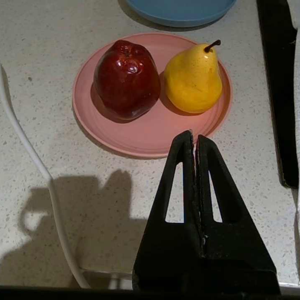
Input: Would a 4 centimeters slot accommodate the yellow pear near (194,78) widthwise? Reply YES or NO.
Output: NO.
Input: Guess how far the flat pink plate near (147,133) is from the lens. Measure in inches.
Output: 12.9 inches.
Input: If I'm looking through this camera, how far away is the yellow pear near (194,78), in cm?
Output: 29.2 centimeters.
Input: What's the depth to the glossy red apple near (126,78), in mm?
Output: 274 millimeters.
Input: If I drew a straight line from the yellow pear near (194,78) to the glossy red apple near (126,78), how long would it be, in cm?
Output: 7.3 centimeters.
